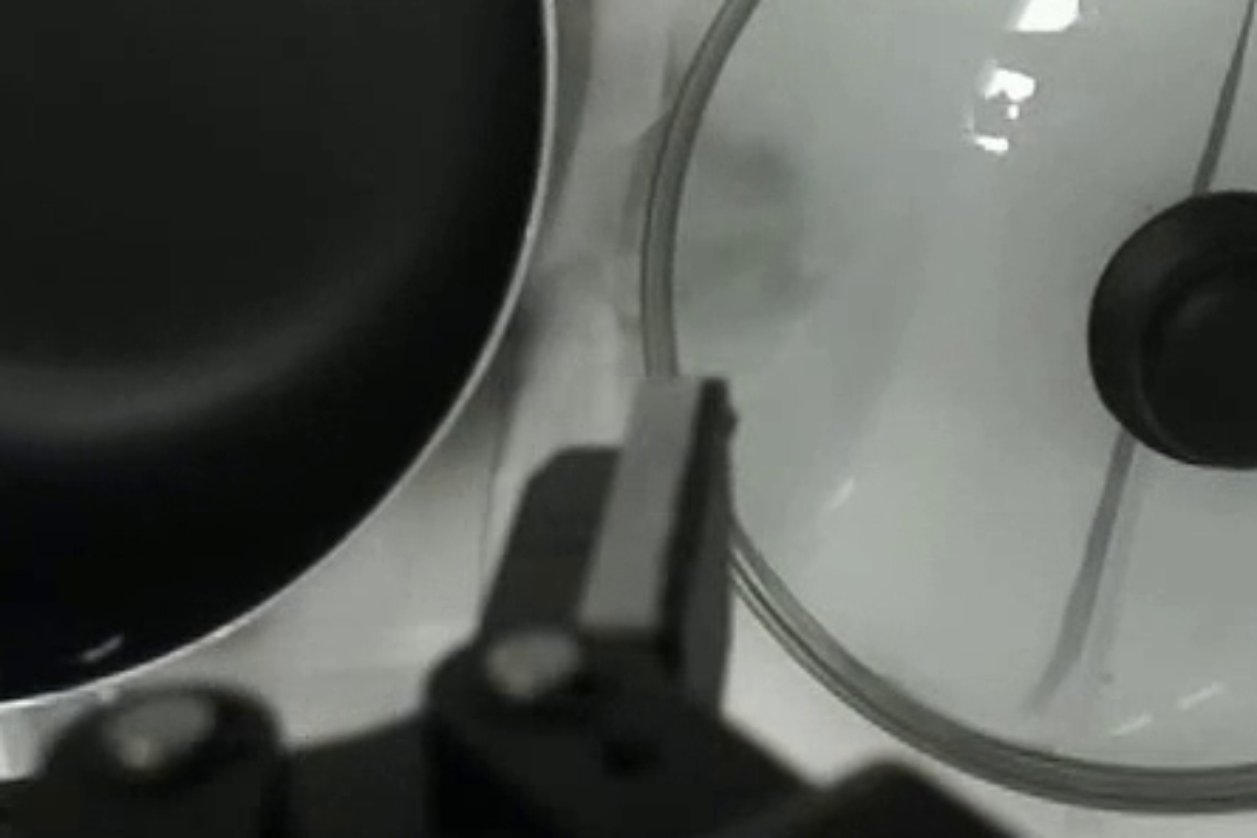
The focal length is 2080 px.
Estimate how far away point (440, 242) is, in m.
0.448
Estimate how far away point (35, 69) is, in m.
0.455
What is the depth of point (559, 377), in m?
0.470
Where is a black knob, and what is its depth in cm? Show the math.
Location: (1227, 326)
Edges: (1212, 464), (1251, 192)
Apparent size = √((1251 − 1212)² + (464 − 192)²) = 275 px
True size ≈ 5.8 cm
Distance = focal length × true size / apparent size = 2080 × 5.8 / 275 = 43.9 cm
